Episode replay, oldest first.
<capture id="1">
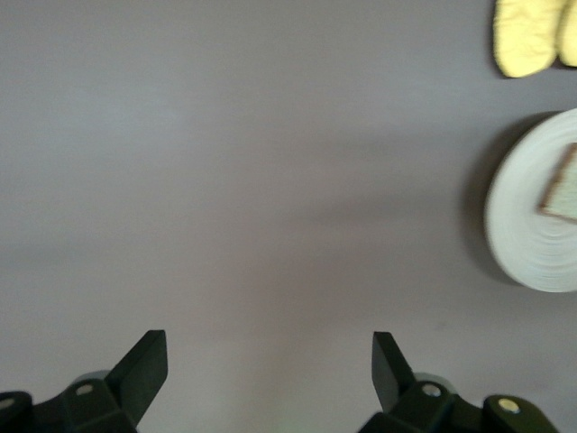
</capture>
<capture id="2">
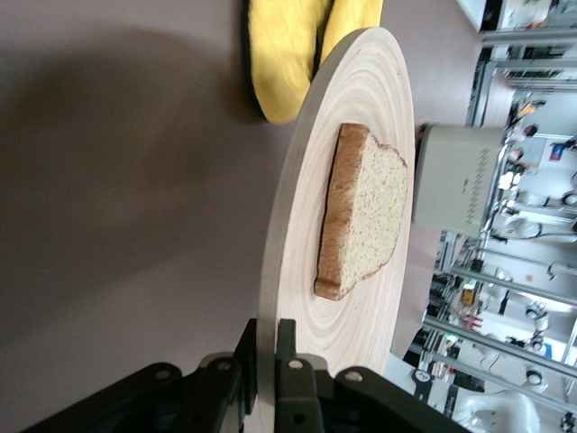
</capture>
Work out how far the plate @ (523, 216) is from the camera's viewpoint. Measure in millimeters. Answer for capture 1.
575 millimeters
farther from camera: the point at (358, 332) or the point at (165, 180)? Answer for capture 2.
the point at (358, 332)
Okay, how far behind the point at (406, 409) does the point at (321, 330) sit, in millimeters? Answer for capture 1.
506 millimeters
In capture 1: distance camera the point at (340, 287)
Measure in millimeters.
584 millimeters
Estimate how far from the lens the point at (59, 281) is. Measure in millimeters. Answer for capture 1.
533 millimeters
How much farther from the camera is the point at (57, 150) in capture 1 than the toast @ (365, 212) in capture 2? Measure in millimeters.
245 millimeters
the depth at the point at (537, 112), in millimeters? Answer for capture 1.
548 millimeters
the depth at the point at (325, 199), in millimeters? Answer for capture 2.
221 millimeters
